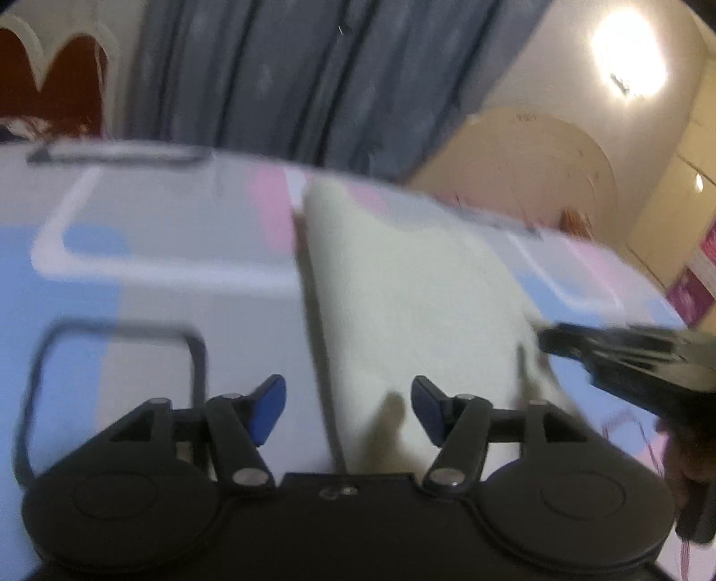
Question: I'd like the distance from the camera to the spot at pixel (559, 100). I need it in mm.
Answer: 1137 millimeters

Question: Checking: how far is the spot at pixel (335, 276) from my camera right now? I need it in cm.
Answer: 20.0 centimeters

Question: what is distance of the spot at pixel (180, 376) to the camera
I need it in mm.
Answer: 152 millimeters

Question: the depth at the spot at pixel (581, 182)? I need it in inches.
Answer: 58.2 inches

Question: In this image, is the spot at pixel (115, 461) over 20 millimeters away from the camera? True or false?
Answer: true

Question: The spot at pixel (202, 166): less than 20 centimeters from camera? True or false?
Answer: false

